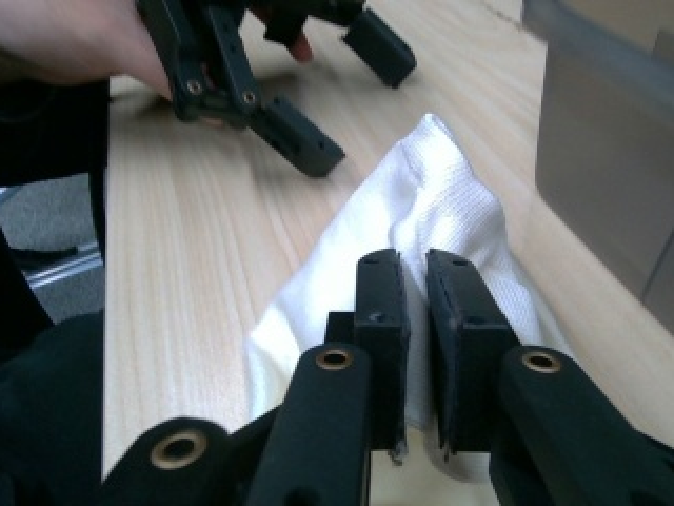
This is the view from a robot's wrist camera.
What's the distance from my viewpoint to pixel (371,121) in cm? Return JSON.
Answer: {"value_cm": 24.9}
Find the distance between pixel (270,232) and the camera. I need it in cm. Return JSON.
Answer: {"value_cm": 20.9}
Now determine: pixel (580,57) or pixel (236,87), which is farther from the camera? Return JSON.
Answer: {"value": "pixel (236,87)"}
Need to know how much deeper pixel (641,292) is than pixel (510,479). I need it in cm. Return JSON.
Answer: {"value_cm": 8.2}
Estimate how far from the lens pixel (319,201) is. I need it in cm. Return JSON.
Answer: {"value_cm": 21.6}
